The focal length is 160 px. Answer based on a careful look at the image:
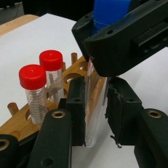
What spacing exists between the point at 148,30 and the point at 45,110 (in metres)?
0.110

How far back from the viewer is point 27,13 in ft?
4.689

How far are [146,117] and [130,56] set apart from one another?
0.030 m

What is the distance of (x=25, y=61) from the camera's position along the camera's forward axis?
0.350 m

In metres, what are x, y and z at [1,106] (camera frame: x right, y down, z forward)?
(-0.138, 0.037, 0.259)

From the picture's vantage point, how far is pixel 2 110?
254 mm

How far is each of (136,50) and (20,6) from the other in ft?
8.821

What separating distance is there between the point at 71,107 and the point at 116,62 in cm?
3.0

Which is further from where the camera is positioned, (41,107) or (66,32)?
(66,32)

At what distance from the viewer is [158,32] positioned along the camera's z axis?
0.072 m

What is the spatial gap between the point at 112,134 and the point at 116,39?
18.8cm

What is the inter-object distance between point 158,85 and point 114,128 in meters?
0.258

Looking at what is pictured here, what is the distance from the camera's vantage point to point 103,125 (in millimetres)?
241

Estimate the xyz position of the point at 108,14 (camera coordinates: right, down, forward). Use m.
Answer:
(0.014, -0.038, 0.088)

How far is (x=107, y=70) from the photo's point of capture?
2.99 inches

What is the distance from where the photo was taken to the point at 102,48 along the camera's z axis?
0.066 meters

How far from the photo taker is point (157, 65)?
0.357m

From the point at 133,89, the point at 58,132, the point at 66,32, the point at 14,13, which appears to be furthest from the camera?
the point at 14,13

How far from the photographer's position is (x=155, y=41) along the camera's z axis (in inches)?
2.89

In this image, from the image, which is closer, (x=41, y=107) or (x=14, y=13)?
(x=41, y=107)

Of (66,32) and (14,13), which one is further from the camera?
(14,13)

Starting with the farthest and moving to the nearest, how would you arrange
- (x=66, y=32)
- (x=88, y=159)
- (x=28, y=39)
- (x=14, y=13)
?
(x=14, y=13) → (x=66, y=32) → (x=28, y=39) → (x=88, y=159)

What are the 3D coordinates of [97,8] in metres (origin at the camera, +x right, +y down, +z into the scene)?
(0.008, -0.042, 0.089)
